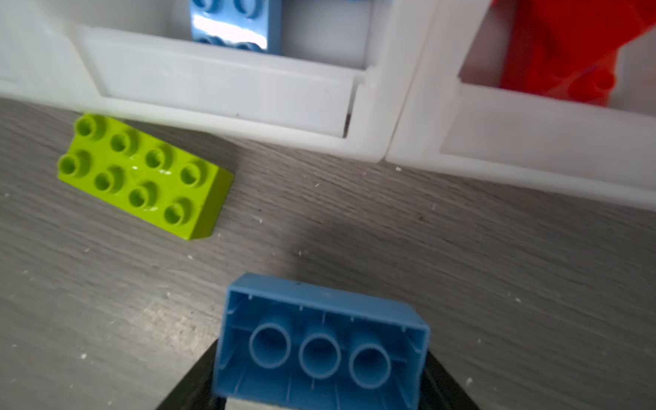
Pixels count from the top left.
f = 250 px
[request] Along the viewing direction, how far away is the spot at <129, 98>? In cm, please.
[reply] 8.7 centimetres
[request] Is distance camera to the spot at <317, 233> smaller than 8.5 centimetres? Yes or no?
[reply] no
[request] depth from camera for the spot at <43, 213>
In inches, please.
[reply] 4.7 inches
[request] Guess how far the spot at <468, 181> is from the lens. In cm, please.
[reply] 12.2 centimetres
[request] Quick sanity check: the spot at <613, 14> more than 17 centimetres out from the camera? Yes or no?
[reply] no
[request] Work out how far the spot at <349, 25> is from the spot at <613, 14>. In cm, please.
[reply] 9.0 centimetres
